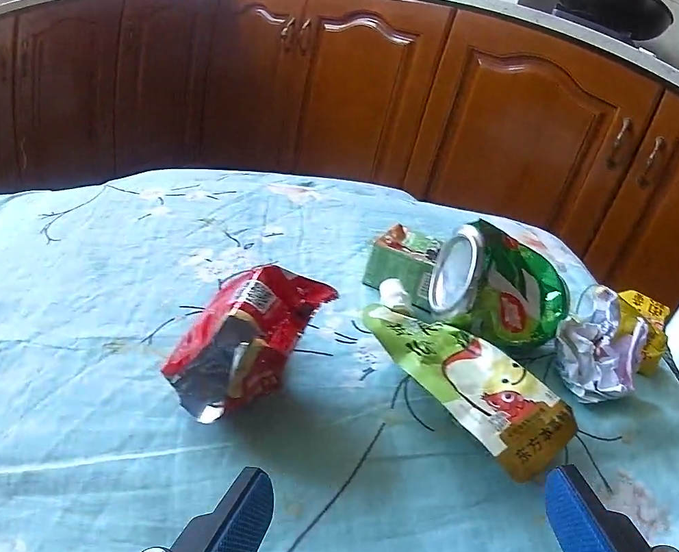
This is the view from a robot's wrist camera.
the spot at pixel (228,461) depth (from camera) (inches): 7.1
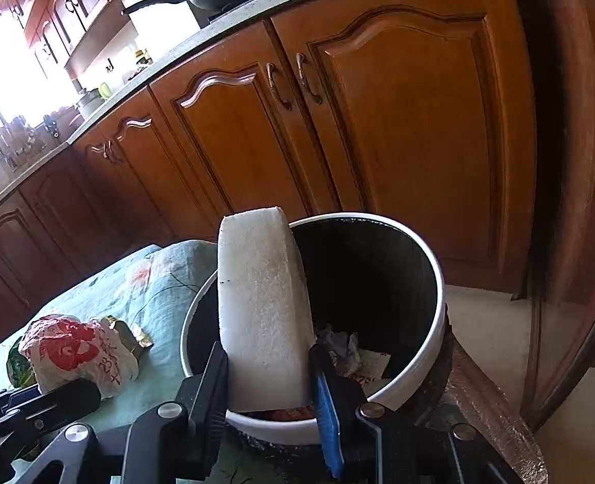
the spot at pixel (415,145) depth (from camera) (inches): 22.2
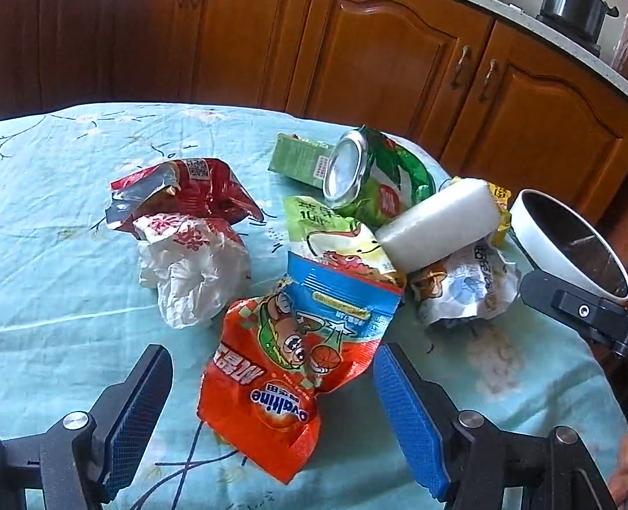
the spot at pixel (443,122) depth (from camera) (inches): 31.4
